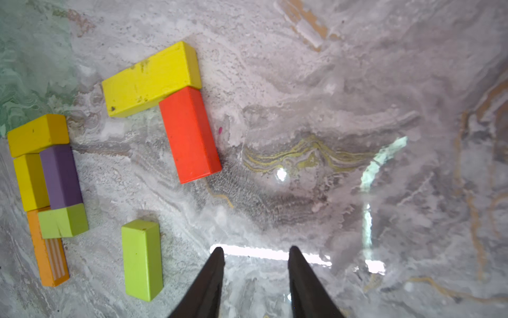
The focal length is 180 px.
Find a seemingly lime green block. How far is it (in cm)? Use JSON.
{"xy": [140, 232], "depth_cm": 15.0}
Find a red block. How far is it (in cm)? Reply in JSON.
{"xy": [182, 108], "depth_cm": 12.5}
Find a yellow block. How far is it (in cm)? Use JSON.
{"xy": [143, 84], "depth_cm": 13.6}
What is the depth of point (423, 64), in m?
0.092
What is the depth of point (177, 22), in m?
0.139
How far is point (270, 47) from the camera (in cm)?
11.7
